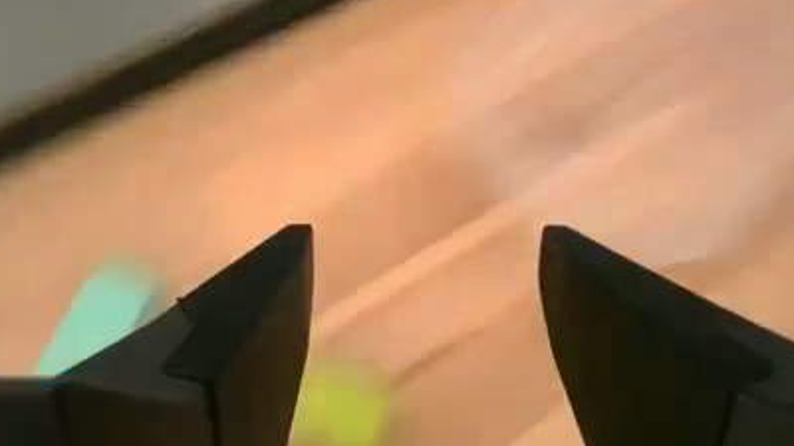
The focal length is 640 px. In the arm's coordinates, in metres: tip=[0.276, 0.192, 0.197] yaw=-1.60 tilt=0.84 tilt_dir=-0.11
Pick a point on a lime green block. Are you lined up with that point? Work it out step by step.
Lime green block: pixel (346, 403)
Where the gripper would land if it went straight down: (350, 403)
Offset right in the picture ≈ -0.002 m
Offset up in the picture ≈ 0.000 m
Picture right, in the arm's axes = (cos(yaw), sin(yaw)) = (cos(-1.60), sin(-1.60)) = (-0.029, -1.000)
Picture up, in the arm's axes = (-sin(yaw), cos(yaw)) = (1.000, -0.029)
Move = offset right * picture right + offset up * picture up = -0.002 * (-0.029, -1.000) + 0.000 * (1.000, -0.029) = (0.000, 0.002) m
Target = tip + move = (0.276, 0.192) + (0.000, 0.002) = (0.276, 0.194) m
Length of the move = sqrt(0.000^2 + 0.002^2) = 0.002 m
Lined up (within 0.02 m)? 0.002 < 0.02, so yes
